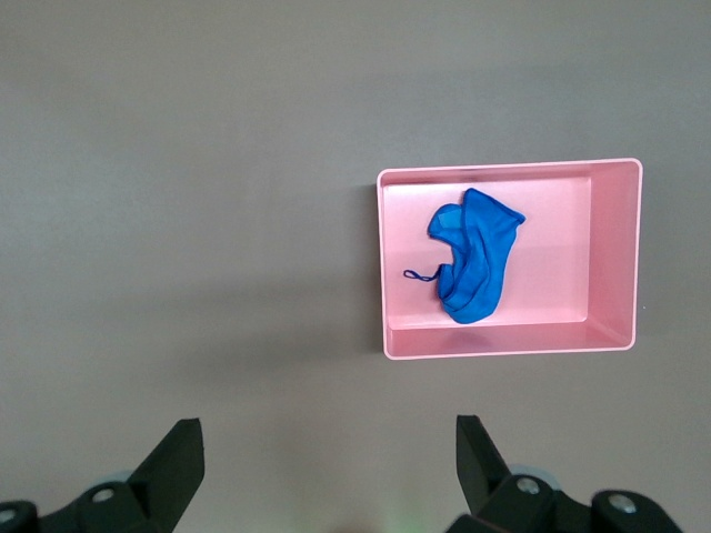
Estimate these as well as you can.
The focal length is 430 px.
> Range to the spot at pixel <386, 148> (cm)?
61.7
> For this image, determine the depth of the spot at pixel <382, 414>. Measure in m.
0.674
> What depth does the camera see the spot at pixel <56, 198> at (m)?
0.638
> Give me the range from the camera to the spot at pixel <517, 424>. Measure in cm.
67.1
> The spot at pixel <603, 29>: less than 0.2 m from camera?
Nope
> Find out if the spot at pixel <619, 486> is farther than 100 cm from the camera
Nope
